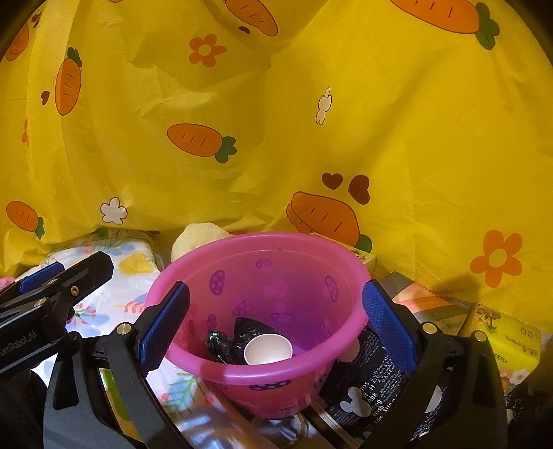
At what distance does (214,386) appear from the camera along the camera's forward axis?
167 millimetres

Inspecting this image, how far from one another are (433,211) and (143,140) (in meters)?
0.563

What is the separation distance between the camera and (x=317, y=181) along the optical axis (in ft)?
1.177

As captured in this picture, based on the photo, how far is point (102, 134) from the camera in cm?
30.4

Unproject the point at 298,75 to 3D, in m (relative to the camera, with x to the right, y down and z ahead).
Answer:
(0.046, -0.295, 0.341)

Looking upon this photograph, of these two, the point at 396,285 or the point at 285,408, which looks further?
the point at 396,285

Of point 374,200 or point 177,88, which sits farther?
point 177,88

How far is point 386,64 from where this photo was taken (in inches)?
7.70

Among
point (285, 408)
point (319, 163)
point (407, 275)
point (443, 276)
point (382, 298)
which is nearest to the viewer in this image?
point (382, 298)

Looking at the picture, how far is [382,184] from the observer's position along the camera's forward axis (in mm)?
291

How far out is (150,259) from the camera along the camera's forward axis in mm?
366

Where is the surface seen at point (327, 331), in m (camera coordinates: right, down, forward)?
(0.080, 0.158, 0.287)

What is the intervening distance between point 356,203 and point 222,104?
0.355 m

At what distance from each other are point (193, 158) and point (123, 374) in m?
0.488

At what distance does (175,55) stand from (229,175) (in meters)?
0.330

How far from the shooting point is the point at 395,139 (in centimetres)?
24.3

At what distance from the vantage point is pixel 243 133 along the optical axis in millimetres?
460

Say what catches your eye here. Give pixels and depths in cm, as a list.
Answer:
- pink basin [263, 375]: 11.0 cm
